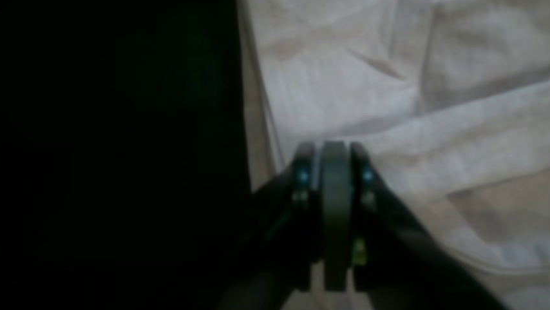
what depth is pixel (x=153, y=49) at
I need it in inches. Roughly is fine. 7 in
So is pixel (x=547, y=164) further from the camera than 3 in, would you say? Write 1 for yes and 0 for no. 1
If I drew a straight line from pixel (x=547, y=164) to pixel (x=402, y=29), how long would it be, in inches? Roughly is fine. 3 in
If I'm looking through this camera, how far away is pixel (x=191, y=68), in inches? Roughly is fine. 6 in
